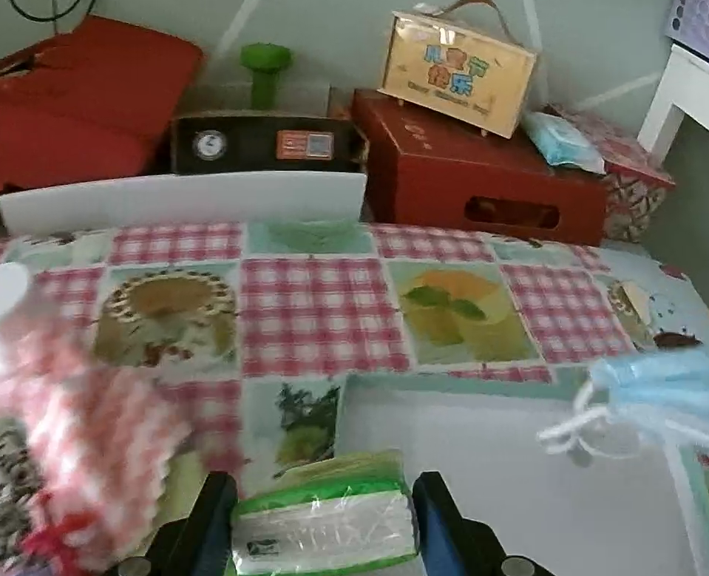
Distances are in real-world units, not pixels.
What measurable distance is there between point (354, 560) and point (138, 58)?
23.75 inches

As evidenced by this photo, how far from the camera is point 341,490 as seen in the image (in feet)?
0.32

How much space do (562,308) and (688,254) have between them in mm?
1002

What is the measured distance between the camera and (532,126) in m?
0.62

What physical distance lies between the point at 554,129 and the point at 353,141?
13.02 inches

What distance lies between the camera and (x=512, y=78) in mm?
535

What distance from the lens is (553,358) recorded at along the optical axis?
1.202ft

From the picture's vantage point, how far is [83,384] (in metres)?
0.21

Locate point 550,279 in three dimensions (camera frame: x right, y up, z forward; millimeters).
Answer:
(206, 15, 449)

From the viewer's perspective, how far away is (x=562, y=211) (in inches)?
22.99

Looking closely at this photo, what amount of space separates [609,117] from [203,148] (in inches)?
30.66

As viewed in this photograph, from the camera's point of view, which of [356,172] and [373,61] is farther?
[373,61]

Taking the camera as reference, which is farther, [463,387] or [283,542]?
[463,387]

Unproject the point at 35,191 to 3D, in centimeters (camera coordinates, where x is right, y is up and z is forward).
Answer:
(-33.6, 12.0, 39.4)

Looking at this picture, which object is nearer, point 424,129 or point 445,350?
point 445,350

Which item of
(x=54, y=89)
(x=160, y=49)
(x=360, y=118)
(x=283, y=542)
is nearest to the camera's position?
(x=283, y=542)

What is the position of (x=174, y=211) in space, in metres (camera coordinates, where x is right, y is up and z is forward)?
(-0.183, 0.085, 0.442)

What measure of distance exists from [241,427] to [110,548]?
0.12 metres

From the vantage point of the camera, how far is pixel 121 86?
43.4cm

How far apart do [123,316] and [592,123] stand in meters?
0.80

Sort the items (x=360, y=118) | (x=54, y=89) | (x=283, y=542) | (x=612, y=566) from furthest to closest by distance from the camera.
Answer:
(x=360, y=118) → (x=54, y=89) → (x=612, y=566) → (x=283, y=542)

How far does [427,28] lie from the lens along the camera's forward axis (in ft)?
1.78

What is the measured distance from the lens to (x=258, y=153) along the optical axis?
440 mm
